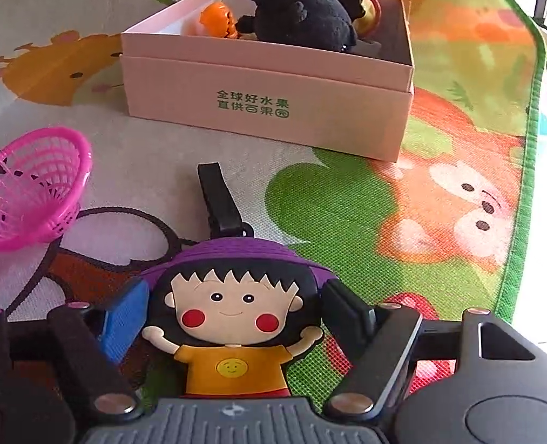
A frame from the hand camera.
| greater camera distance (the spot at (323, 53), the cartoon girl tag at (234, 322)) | the spot at (323, 53) |
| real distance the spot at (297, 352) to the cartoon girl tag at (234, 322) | 2.4 cm |
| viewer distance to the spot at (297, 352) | 13.3 cm |
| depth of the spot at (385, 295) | 18.3 cm |
